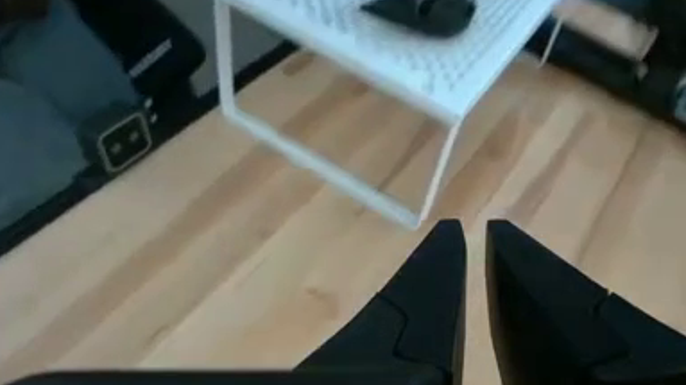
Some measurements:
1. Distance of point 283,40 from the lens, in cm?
66.6 centimeters.
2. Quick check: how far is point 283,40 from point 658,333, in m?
0.642 meters.
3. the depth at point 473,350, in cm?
45.8 centimeters.
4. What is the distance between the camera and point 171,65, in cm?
95.0 centimeters.
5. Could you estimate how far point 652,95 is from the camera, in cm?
63.4 centimeters.
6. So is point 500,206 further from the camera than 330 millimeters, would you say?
Yes.
